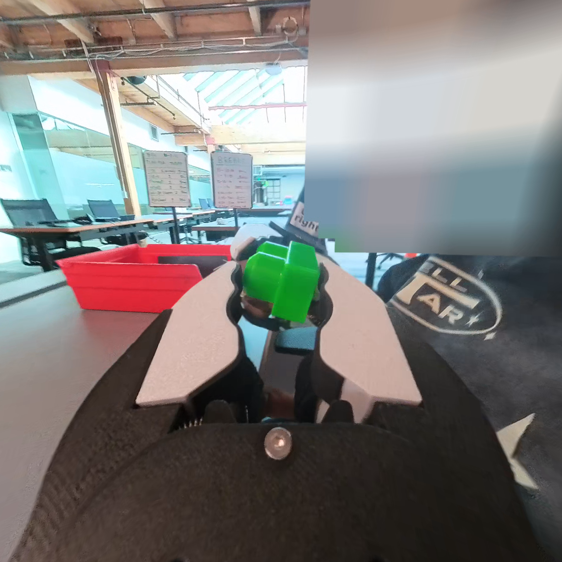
Between the green block @ (281, 281) and the bench @ (61, 349), the object deeper in the scene is the bench.
In this image, the depth of the spot at (50, 353) is roughly 0.336 m.
The Euclidean distance from the spot at (34, 229) to the spot at (52, 250) measures 0.532 m.
The estimated distance from the spot at (325, 305) to the spot at (50, 353) is 0.428 m.
The spot at (34, 229) lies at roughly 1.930 m from the camera.
The z-distance from the camera to the spot at (52, 250) is 2.367 m.
